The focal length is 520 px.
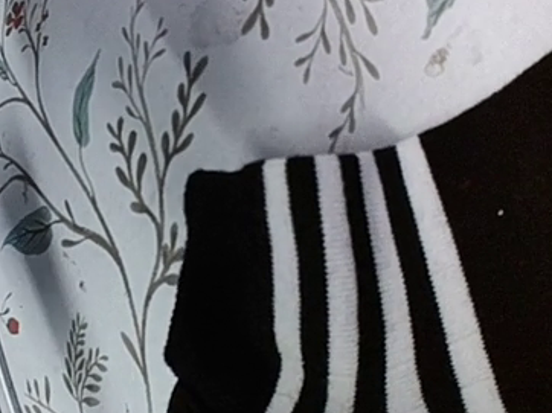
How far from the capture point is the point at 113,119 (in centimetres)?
13.2

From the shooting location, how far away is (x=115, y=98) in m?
0.133

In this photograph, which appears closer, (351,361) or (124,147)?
(351,361)

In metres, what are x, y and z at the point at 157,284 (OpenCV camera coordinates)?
(-0.027, 0.018, 0.116)

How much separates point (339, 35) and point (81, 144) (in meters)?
0.082

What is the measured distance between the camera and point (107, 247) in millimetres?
128

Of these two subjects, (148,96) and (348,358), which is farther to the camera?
(148,96)

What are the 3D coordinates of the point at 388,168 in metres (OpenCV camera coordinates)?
(0.018, -0.006, 0.083)

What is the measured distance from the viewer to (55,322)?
0.138 m

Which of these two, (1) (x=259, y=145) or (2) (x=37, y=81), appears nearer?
(1) (x=259, y=145)

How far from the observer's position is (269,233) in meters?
0.092

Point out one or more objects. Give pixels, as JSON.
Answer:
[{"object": "white bands", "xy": [340, 279]}]

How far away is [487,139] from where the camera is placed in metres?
0.077

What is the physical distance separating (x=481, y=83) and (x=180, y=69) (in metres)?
0.070

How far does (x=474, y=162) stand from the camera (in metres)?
0.078

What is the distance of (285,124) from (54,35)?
0.341ft

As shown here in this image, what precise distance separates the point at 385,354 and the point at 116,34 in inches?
4.36

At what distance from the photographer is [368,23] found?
9.2 cm
